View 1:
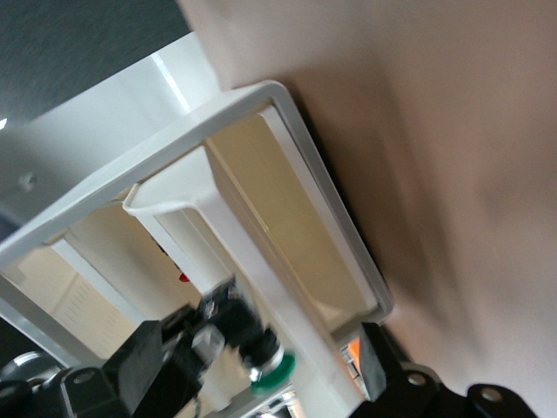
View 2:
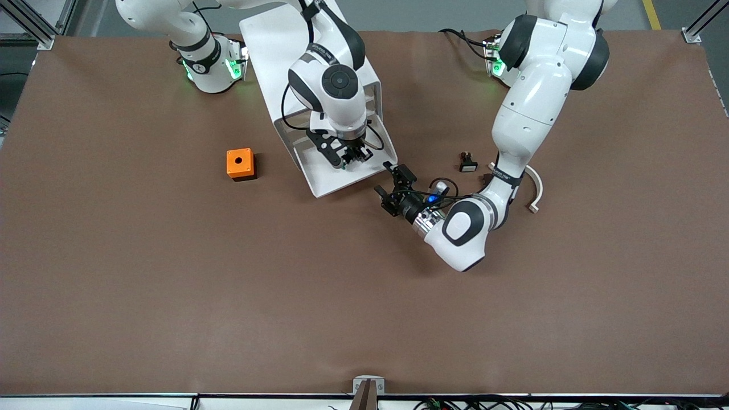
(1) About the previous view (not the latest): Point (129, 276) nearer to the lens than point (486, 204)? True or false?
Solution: false
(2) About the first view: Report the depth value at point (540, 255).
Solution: 4.8in or so.
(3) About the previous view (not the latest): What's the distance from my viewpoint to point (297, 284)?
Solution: Close to 10.3in.
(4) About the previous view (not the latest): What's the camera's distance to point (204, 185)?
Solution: Depth: 7.7in.
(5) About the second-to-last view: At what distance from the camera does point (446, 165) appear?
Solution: 5.7in from the camera.
